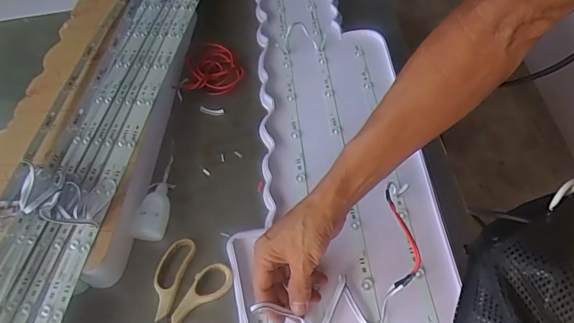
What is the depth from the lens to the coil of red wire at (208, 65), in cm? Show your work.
Opposite edges: (186, 68), (243, 68)
True size across the line of sight ~ 9.6 cm
Apparent size = 243 - 186 = 57 px
Focal length ~ 430 px
Distance from the camera = focal length * true size / apparent size = 430 * 9.6 / 57 = 72.4 cm
